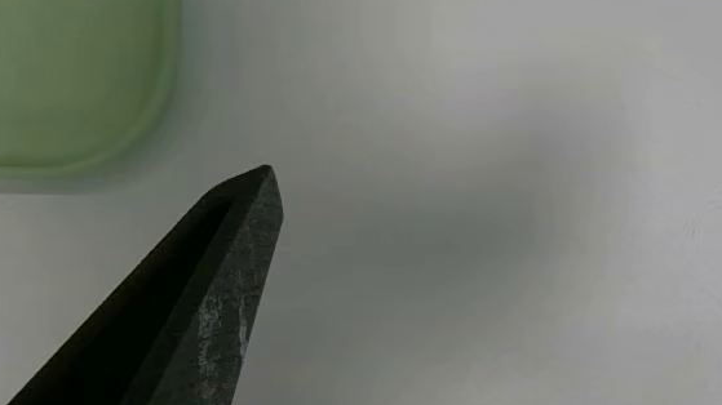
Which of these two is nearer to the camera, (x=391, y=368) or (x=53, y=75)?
(x=391, y=368)

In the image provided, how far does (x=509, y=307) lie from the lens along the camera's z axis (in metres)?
0.246

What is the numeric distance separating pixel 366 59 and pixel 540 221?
0.072m

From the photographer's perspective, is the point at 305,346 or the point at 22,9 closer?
the point at 305,346

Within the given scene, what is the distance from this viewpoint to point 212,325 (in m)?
0.097

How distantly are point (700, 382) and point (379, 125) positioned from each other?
0.124 m

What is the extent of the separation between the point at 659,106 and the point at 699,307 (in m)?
0.063

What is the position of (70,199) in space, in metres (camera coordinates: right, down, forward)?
(-0.082, -0.001, 0.265)

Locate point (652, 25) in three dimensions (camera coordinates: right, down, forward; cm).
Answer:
(9.1, -5.6, 25.1)

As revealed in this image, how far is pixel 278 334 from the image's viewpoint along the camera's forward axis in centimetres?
25.3

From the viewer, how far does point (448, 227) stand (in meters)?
0.251

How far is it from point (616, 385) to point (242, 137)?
134 mm

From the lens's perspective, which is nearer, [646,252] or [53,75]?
[646,252]

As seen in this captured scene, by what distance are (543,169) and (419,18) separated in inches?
2.36

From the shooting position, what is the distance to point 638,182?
0.246m

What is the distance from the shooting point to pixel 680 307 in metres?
0.240

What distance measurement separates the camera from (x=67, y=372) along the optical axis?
0.086 m

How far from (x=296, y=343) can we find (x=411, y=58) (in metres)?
0.092

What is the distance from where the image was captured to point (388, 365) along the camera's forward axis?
24.8 centimetres

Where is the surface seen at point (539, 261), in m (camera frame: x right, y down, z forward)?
(0.054, 0.018, 0.246)

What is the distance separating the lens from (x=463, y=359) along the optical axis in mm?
246
